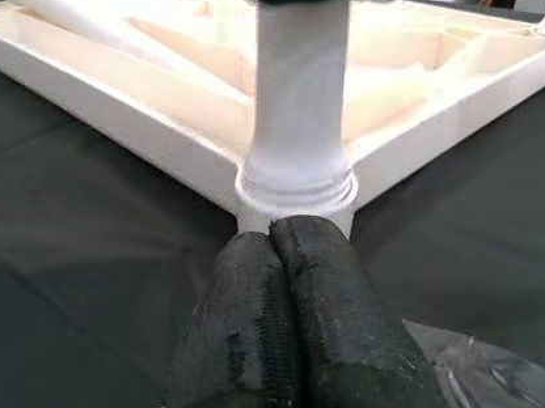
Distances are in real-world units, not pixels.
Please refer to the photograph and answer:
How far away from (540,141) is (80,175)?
31.7cm

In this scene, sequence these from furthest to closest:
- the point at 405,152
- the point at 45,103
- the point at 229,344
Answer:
1. the point at 45,103
2. the point at 405,152
3. the point at 229,344

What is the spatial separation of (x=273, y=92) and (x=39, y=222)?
161 millimetres

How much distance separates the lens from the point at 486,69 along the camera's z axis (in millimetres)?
469

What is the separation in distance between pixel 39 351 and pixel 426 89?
1.010ft

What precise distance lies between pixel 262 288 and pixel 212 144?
0.22m

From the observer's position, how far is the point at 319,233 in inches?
3.43

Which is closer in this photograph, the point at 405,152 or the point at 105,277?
the point at 105,277

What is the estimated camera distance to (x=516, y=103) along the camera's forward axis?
42.7 cm

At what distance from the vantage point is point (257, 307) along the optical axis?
68 millimetres

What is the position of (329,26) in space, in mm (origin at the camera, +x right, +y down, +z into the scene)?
(21, -67, 201)

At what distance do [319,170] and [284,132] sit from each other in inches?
0.93

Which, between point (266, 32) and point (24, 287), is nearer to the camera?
point (266, 32)

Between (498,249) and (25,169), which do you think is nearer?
(498,249)

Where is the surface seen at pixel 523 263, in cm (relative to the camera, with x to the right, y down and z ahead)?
(12.7, 3.0, 28.0)

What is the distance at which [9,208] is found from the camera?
0.998ft

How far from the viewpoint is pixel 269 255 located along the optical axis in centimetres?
8.1

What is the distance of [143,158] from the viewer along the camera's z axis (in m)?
0.34

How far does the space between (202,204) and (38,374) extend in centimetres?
13.1

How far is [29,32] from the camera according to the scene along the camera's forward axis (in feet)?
1.66

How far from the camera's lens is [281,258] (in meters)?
0.08

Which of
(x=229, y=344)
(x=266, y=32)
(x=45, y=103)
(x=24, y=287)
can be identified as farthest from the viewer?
(x=45, y=103)

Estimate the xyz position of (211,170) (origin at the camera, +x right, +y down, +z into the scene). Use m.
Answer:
(-0.033, -0.018, 0.290)
